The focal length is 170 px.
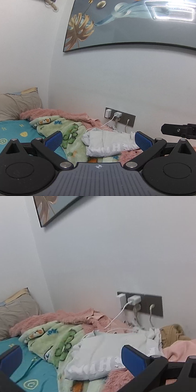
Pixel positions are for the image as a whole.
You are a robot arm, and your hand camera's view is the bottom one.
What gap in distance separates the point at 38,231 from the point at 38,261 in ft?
1.015

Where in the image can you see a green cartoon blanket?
[55, 341]

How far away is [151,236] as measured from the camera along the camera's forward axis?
0.604 metres

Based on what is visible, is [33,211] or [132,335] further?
[33,211]

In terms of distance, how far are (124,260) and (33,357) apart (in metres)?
0.693

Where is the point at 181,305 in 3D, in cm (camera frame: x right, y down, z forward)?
(31.0, 3.8, 59.3)

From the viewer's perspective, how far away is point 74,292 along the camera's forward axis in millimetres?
1213

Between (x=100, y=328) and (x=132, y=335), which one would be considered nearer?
(x=132, y=335)

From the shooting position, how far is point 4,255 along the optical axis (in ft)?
4.471

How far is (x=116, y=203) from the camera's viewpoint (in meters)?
0.675

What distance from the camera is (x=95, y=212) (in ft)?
2.590

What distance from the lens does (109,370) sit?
1.348ft

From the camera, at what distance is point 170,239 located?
1.797 ft

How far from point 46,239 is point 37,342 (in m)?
0.837

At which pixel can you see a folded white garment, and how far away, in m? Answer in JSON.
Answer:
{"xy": [104, 355], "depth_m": 0.464}

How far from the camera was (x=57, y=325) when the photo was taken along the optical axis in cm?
92.9

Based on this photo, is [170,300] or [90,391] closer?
[90,391]

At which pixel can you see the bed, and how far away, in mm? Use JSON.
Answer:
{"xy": [36, 371], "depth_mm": 741}

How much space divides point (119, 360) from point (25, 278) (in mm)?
1333

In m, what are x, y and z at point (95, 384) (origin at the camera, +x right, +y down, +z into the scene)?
(-0.001, 0.242, 0.425)
